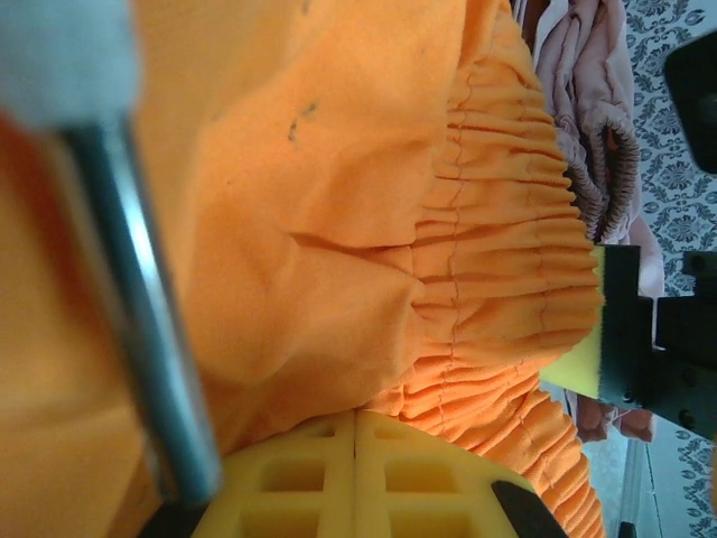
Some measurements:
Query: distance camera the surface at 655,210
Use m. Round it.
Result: I'd estimate 0.49 meters.
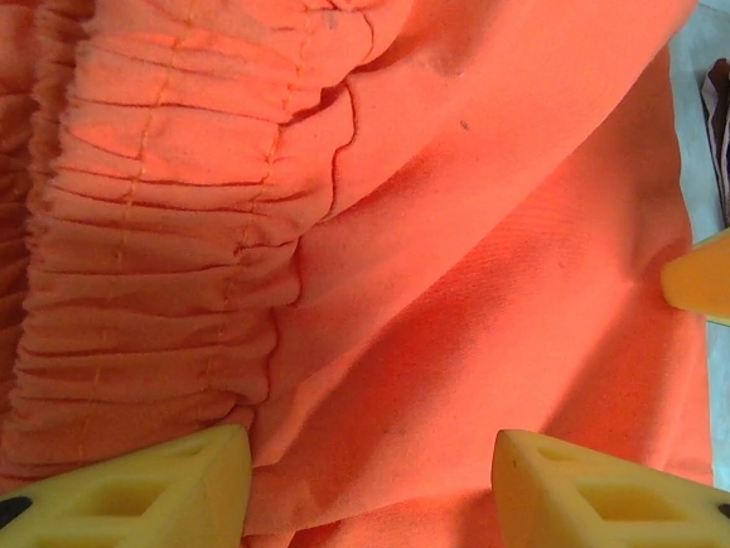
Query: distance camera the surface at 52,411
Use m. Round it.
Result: I'd estimate 0.08 meters.
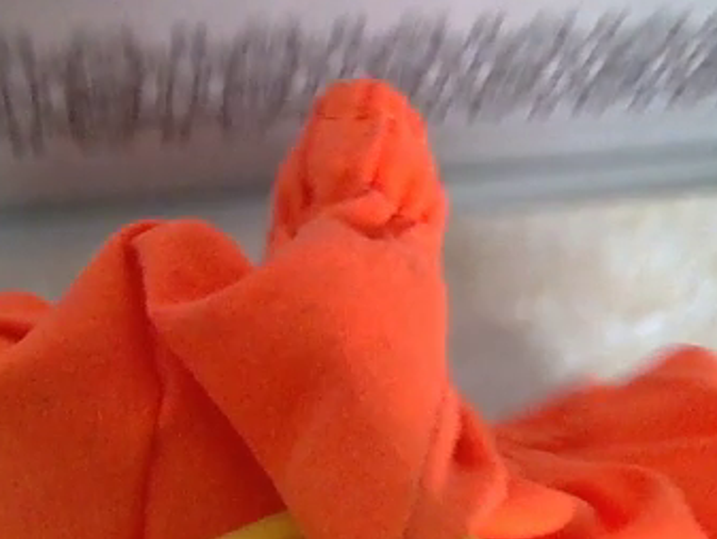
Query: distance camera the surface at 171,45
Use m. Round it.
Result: I'd estimate 0.29 meters.
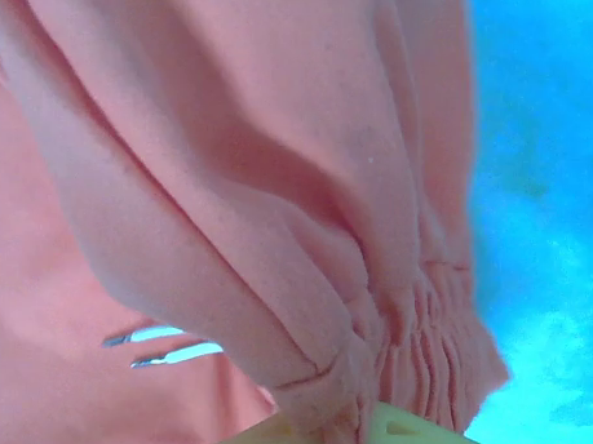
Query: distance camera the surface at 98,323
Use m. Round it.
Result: I'd estimate 0.23 meters.
